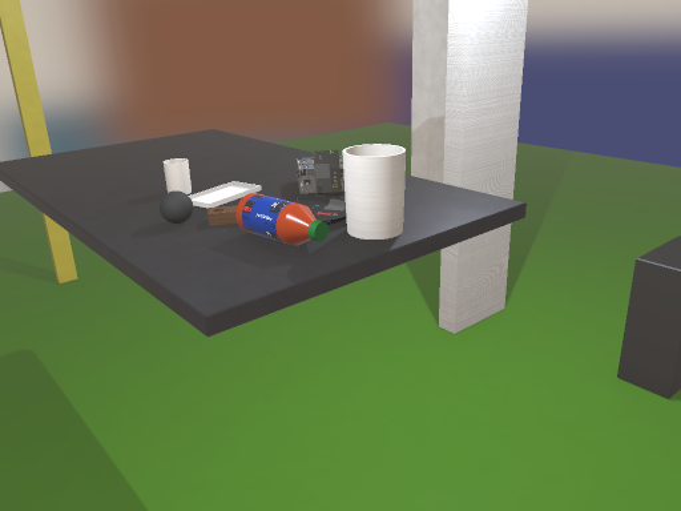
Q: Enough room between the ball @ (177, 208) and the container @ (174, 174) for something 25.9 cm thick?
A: no
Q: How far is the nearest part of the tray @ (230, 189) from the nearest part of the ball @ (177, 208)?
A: 6.2 cm
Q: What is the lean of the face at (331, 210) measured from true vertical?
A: 87 deg
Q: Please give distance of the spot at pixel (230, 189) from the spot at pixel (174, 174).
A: 11.4 cm
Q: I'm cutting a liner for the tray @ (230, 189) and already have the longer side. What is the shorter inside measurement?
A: 7.4 cm
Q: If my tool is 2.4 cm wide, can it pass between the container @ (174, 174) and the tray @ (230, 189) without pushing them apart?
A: yes
